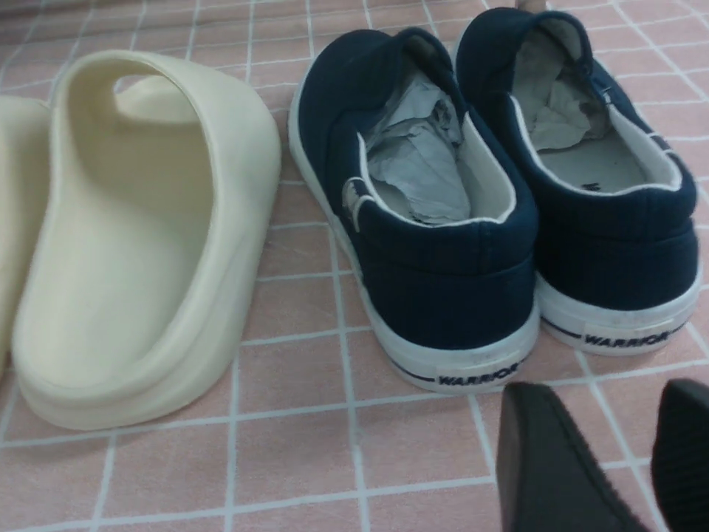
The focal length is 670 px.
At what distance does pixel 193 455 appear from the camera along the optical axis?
26.9 cm

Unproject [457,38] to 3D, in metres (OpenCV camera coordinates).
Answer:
(0.078, -0.173, 0.514)

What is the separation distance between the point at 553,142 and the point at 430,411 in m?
0.162

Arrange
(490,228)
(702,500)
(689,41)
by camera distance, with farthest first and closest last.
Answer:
(689,41)
(490,228)
(702,500)

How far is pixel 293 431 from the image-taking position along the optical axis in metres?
0.273

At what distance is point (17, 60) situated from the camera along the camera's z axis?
1.769ft

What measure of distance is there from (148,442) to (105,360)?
40 mm

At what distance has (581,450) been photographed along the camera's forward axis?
9.4 cm

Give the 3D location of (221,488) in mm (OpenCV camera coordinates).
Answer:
(-52, 86, 258)

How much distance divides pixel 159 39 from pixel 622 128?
39.4cm

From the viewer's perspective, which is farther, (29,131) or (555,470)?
(29,131)

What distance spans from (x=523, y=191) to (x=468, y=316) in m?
0.052

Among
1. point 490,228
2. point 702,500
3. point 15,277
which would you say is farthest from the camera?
point 15,277

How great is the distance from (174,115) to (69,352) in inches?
6.35

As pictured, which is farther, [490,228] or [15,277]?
[15,277]

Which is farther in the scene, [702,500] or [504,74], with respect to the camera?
[504,74]

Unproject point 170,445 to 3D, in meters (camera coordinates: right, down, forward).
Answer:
(-0.076, 0.074, 0.274)

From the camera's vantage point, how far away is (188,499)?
0.839 feet

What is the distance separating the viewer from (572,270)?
26.8 centimetres

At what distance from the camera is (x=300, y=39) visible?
53.2cm

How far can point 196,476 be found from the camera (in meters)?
0.263

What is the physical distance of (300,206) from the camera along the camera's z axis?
38.0cm

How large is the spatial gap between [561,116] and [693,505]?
0.271m
